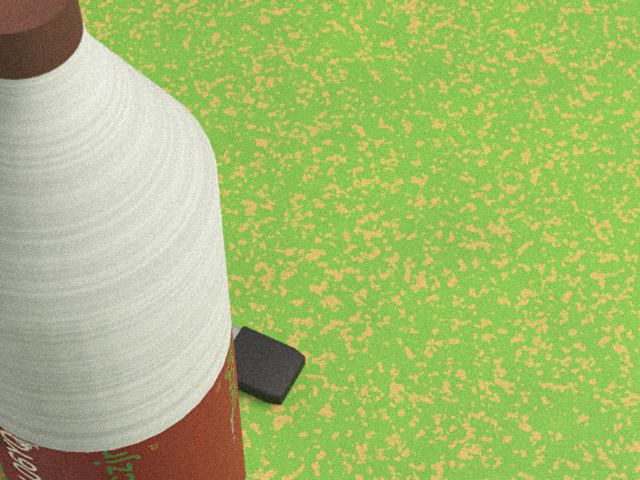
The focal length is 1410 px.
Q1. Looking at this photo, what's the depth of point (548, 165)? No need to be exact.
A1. roughly 69 centimeters

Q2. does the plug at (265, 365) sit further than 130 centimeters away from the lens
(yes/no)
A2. no

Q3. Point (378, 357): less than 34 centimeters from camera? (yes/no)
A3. no

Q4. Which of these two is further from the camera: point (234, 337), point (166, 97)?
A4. point (234, 337)

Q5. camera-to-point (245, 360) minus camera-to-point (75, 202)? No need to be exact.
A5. roughly 26 centimeters

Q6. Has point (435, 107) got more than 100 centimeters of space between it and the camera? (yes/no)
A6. no

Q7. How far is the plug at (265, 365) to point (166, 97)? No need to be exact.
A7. roughly 25 centimeters

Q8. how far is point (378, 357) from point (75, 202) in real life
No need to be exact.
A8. roughly 29 centimeters

